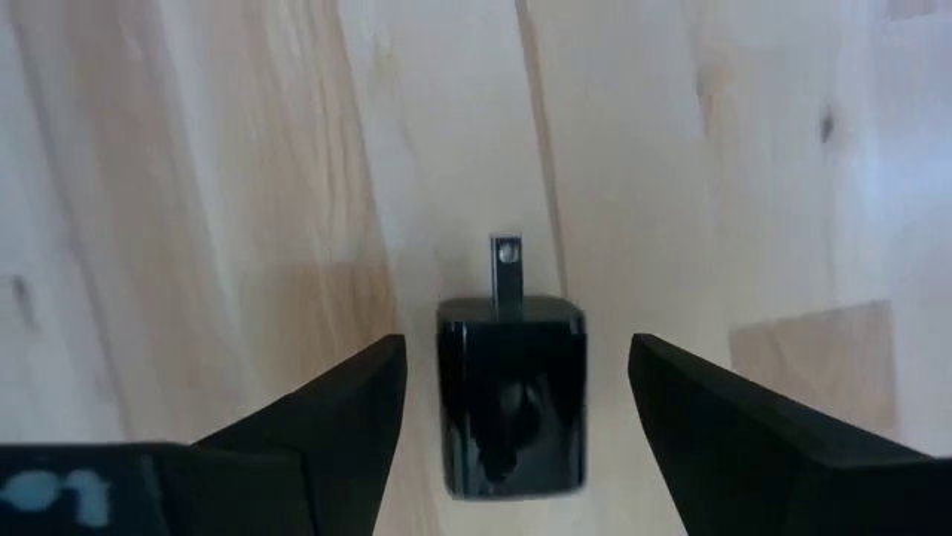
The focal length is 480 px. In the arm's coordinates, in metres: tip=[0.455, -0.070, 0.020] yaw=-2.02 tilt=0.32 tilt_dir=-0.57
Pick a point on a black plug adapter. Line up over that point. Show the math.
Black plug adapter: pixel (509, 393)
Spot straight below the gripper: (523, 356)
Offset right in the image ≈ -0.004 m
Offset up in the image ≈ -0.005 m
Image right, in the arm's axes = (cos(yaw), sin(yaw)) = (cos(-2.02), sin(-2.02)) = (-0.434, -0.901)
Image up, in the arm's axes = (-sin(yaw), cos(yaw)) = (0.901, -0.434)
Move = offset right × image right + offset up × image up = -0.004 × (-0.434, -0.901) + (-0.005) × (0.901, -0.434) = (-0.003, 0.006) m
Goal = tip + move = (0.455, -0.070) + (-0.003, 0.006) = (0.452, -0.064) m
Length of the move = √((-0.003)² + 0.006²) = 0.007 m
Already lined up (within 0.02 m)? 0.007 < 0.02, so yes
